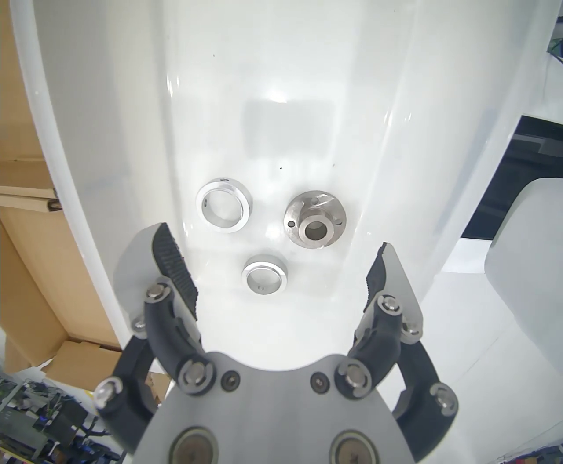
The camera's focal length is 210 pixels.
Given the spot at (65, 277) and the spot at (480, 36), return the one farther from the camera.
1. the spot at (65, 277)
2. the spot at (480, 36)
1.
Depth reading at the flanged hub at pixel (315, 219)?
1. 101 mm
2. 177 mm
3. 58 mm
2.
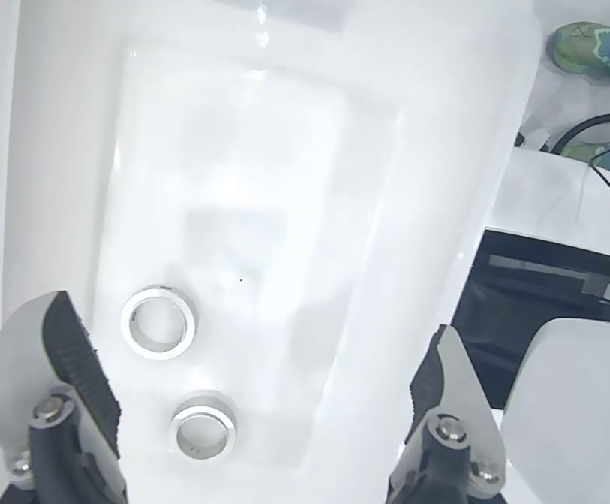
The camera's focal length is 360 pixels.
Given the spot at (52, 365) and the spot at (191, 149), return the one farther from the camera.
1. the spot at (191, 149)
2. the spot at (52, 365)
1.
Depth reading at the spot at (536, 167)?
1. 1062 mm
2. 653 mm
3. 402 mm
4. 247 mm
2.
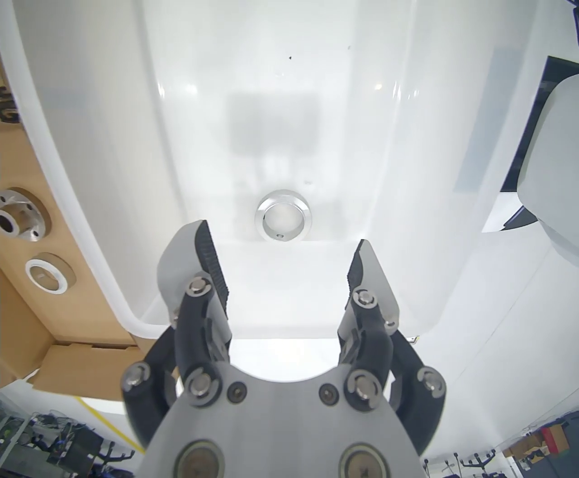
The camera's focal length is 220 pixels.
Given the spot at (106, 431) and the spot at (294, 99), return the one farther from the camera.
1. the spot at (106, 431)
2. the spot at (294, 99)
1.
Depth reading at the spot at (452, 365)?
1. 791 mm
2. 1655 mm
2.
